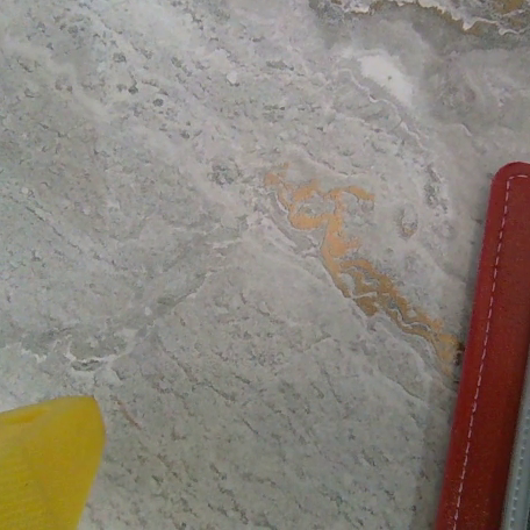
Gripper-view vertical move to the pale stitching at pixel (521,176):
Up
end effector centering move for the red cover at pixel (491,387):
Right 3.7 cm and up 0.0 cm
the pale stitching at pixel (521,176) lateral displacement from the jaws:
Right 4.6 cm
